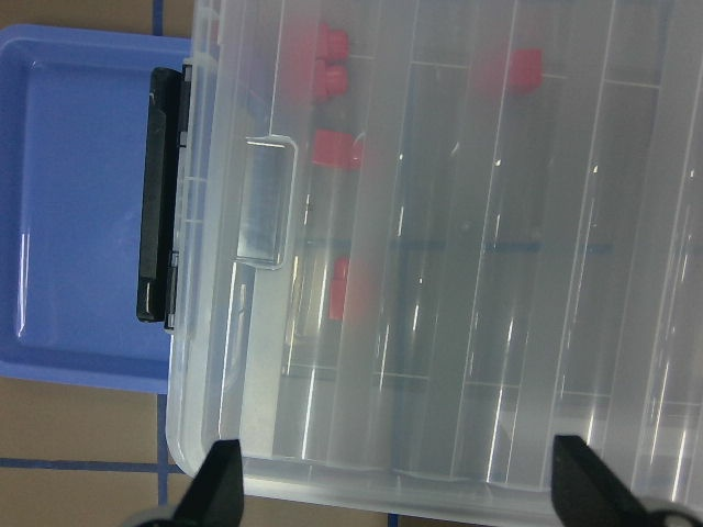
### If I'm looking through this camera, how far away is pixel 110,208?
Roughly 19.1 inches.

### If you measured straight from pixel 244,438 to pixel 145,405 with a ruler, what would you get?
Roughly 10.1 inches.

### What's the distance from my viewpoint to pixel 581,505?
Roughly 5.0 inches.

### Please estimate how far pixel 107,277 lies from pixel 129,377.
Roughly 3.9 inches.

### I'd like the distance from the camera to pixel 129,377.
Roughly 19.2 inches.

### Find the distance between pixel 581,505 and pixel 10,152.
Roughly 21.4 inches.

